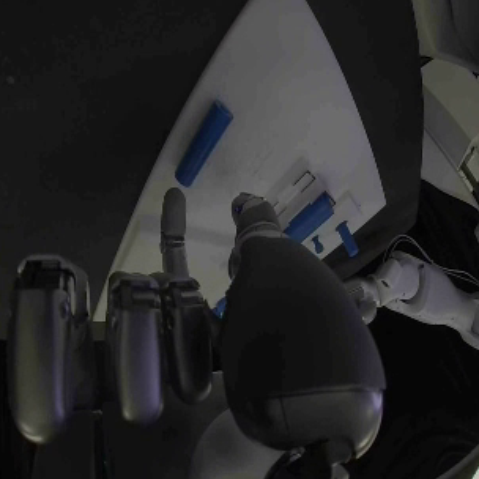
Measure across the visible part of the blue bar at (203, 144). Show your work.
Physical size: about 5.0 cm
Edge pixels: (181, 184), (225, 106)
Size in pixels = sqrt((225 - 181)^2 + (184 - 106)^2) = 90 px
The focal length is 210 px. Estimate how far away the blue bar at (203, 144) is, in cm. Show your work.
Depth = focal length * physical size / size in pixels = 210 * 5.0 / 90 = 11.7 cm
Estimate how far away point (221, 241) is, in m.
0.231
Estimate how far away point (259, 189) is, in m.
0.192
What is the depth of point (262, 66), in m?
0.109
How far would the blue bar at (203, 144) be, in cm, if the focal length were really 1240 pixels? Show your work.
Depth = focal length * physical size / size in pixels = 1240 * 5.0 / 90 = 68.9 cm
